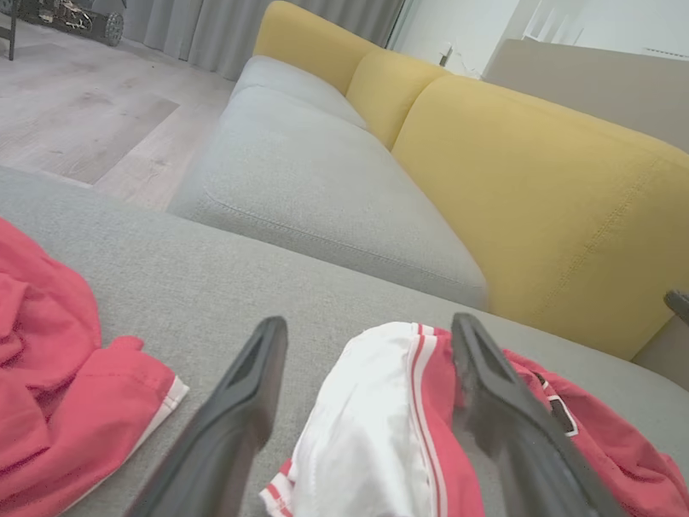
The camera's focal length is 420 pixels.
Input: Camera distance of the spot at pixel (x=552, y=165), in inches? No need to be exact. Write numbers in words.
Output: Thirty-one inches
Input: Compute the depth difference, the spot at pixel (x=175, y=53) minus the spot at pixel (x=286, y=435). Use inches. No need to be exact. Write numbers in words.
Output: One hundred twenty-two inches
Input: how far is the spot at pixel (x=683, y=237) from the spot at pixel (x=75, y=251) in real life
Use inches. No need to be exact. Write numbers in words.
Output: Thirty-three inches
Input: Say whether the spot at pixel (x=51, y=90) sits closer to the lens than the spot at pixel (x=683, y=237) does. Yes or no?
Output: No
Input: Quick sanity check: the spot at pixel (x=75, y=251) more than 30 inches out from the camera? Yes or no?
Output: No
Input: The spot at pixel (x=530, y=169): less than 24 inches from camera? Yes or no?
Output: No
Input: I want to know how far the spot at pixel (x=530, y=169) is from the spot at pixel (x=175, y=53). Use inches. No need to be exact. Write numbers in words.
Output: One hundred thirty-one inches
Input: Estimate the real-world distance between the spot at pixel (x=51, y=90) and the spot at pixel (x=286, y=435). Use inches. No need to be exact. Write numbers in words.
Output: Seventy-seven inches
